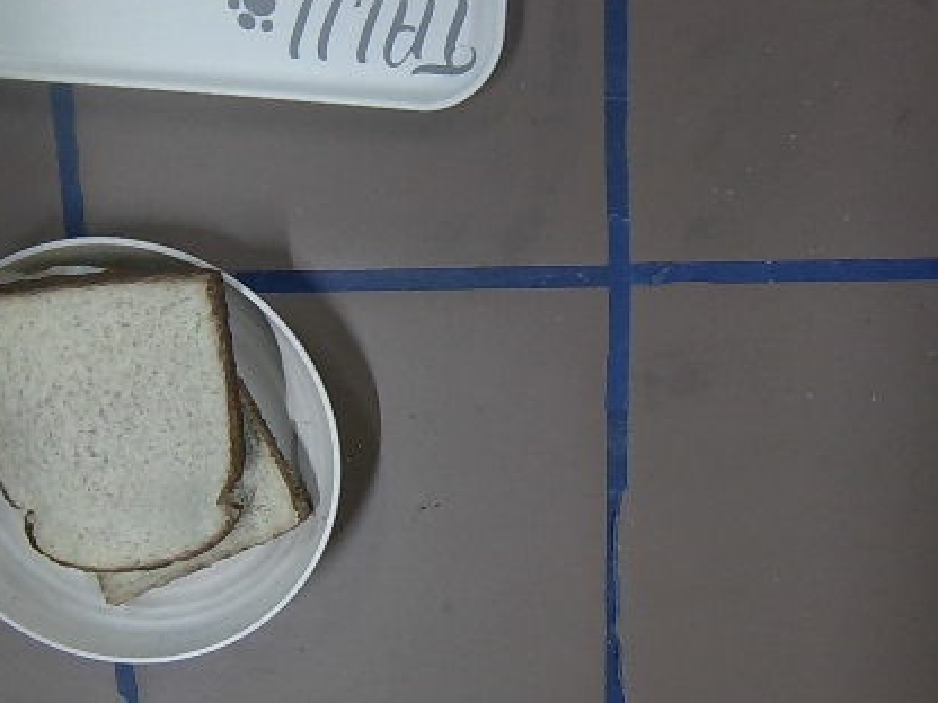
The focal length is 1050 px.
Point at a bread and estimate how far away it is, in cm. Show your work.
Location: (102, 372)
Opposite edges: (80, 275), (121, 568)
Apparent span = sqrt((121 - 80)^2 + (568 - 275)^2) = 296 px
Physical span: about 13.5 cm
Distance from the camera = focal length * physical span / apparent span = 1050 * 13.5 / 296 = 47.9 cm
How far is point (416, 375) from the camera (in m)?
0.49
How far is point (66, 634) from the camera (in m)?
0.50
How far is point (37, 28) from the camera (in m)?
0.45
